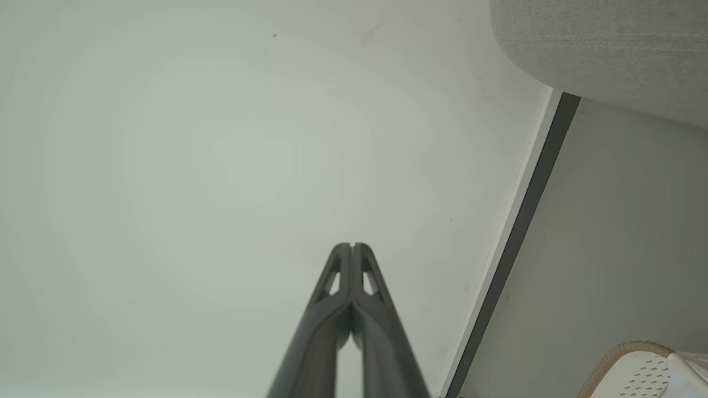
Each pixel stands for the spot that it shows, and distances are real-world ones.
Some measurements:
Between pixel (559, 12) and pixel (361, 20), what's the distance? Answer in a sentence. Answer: Pixel (559, 12) and pixel (361, 20) sit about 38.2 cm from each other.
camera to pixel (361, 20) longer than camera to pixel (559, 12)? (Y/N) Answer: Y.
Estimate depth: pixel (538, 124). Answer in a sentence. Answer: From the viewpoint of this photo, pixel (538, 124) is 65.8 cm away.
